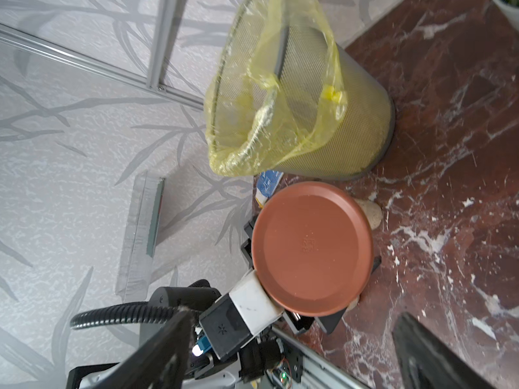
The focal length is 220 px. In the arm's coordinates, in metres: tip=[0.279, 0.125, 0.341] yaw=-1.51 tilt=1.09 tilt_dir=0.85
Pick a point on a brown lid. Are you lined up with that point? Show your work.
Brown lid: at (312, 234)
Spot straight below the gripper: (497, 271)
Error right in the picture ≈ -0.025 m
Error up in the picture ≈ 0.037 m
Picture right, in the arm's axes = (cos(yaw), sin(yaw)) = (cos(-1.51), sin(-1.51)) = (0.061, -0.998)
Picture up, in the arm's axes = (-sin(yaw), cos(yaw)) = (0.998, 0.061)
Move = error right · picture right + error up · picture up = -0.025 · (0.061, -0.998) + 0.037 · (0.998, 0.061) = (0.035, 0.027) m
New position = tip + move = (0.279, 0.125) + (0.035, 0.027) = (0.314, 0.152) m
Length of the move = √(0.035² + 0.027²) = 0.044 m
Lined up (within 0.02 m)? 0.044 ≥ 0.02, so no
